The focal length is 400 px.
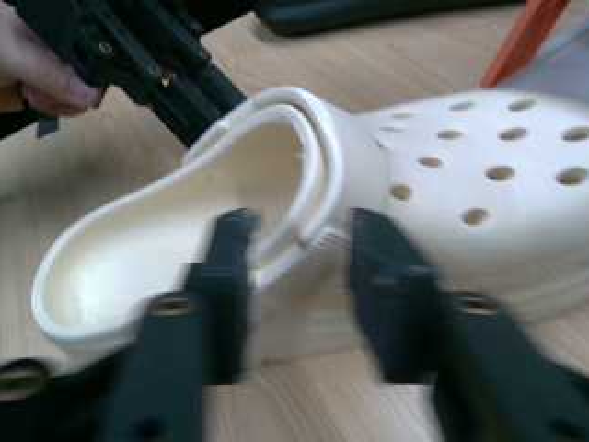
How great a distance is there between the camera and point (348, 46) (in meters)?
0.335

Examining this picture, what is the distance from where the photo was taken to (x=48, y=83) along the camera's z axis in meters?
0.190

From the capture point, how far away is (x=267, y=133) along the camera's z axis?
15.8 cm

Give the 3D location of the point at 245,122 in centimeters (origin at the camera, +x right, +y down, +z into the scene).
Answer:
(-2.0, -4.0, 16.3)

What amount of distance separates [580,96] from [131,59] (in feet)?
0.807

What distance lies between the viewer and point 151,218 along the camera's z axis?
177mm

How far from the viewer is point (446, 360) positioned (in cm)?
6.7

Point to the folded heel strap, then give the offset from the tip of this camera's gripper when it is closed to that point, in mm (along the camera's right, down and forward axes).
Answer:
(311, 174), offset (4, -20, 5)

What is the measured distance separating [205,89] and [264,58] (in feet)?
0.528

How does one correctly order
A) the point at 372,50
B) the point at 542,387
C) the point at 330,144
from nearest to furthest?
1. the point at 542,387
2. the point at 330,144
3. the point at 372,50

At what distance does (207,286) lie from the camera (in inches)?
2.83

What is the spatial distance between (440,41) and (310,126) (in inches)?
9.18

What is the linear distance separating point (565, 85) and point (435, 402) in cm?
25.0

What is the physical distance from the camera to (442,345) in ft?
0.226

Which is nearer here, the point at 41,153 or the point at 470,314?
the point at 470,314

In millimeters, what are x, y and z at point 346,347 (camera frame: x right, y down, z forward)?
(23, 57, 181)

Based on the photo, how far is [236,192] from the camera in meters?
0.175

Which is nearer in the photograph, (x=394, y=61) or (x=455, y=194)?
(x=455, y=194)
